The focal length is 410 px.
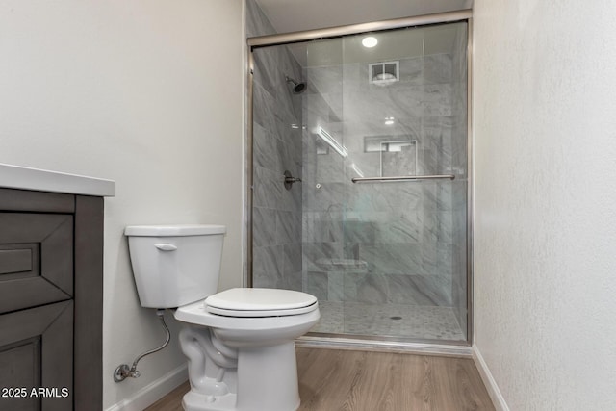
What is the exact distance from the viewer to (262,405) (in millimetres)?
1565

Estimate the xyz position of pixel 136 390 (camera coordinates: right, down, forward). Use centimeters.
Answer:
(-66, 71, 160)

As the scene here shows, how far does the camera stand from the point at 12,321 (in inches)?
27.8

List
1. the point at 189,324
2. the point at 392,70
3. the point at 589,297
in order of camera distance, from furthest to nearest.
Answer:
the point at 392,70 > the point at 189,324 > the point at 589,297

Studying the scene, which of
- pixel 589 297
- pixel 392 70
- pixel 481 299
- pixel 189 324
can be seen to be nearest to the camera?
pixel 589 297

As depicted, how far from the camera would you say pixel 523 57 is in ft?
4.12

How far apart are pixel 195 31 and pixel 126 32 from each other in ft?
1.81

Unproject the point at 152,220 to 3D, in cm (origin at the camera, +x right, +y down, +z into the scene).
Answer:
(-63, 6, 167)

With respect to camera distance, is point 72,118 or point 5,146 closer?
point 5,146

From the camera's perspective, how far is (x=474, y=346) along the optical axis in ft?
7.32

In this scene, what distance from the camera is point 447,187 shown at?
276 centimetres

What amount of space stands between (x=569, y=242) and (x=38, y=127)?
1421 mm

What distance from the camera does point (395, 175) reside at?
2.91 meters

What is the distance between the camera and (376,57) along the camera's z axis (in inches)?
111

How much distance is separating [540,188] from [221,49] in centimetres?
186

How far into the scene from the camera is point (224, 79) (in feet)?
7.80

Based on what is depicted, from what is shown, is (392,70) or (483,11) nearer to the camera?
(483,11)

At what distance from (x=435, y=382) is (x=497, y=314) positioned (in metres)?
0.48

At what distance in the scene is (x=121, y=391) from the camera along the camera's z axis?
1.52 meters

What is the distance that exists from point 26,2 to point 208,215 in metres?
1.20

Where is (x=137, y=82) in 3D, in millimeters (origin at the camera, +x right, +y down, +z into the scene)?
(-664, -479, 1604)

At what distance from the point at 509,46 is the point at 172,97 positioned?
1365 mm

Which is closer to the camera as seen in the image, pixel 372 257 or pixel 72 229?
pixel 72 229
